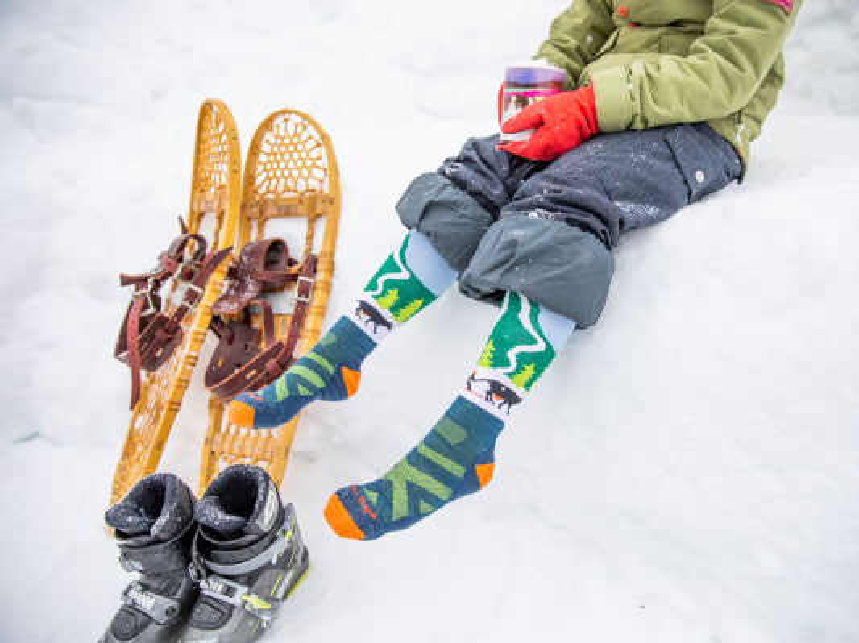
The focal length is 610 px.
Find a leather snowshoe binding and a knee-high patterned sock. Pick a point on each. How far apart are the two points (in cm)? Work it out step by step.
Leather snowshoe binding: pixel (147, 311), depth ≈ 113.2 cm
Knee-high patterned sock: pixel (458, 431), depth ≈ 70.7 cm
Gap across the image ≈ 61.6 cm
Depth gap = 113.2 − 70.7 = 42.5 cm
Distance = √(gap across the image² + depth gap²) = √(61.6² + 42.5²) = 74.8 cm
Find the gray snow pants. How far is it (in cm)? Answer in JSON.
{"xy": [561, 211], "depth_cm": 73.5}
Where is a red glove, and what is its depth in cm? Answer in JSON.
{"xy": [555, 124], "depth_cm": 81.1}
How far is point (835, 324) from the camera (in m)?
0.658
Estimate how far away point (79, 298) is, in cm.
133.3
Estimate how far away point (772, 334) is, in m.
0.692
